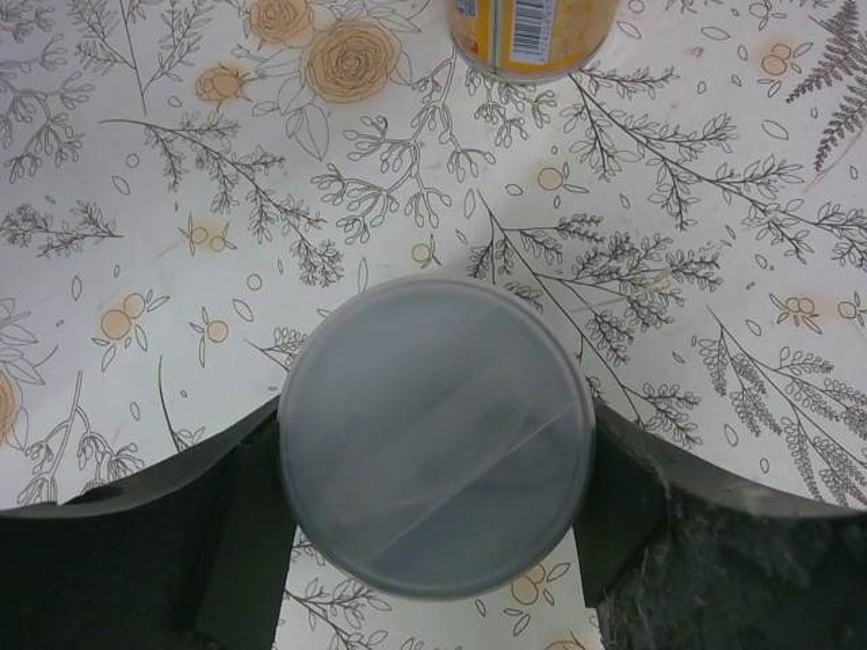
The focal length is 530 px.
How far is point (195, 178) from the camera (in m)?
0.211
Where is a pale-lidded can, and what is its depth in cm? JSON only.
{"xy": [519, 41], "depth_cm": 18.3}
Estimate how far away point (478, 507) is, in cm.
10.7
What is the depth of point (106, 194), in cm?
21.4
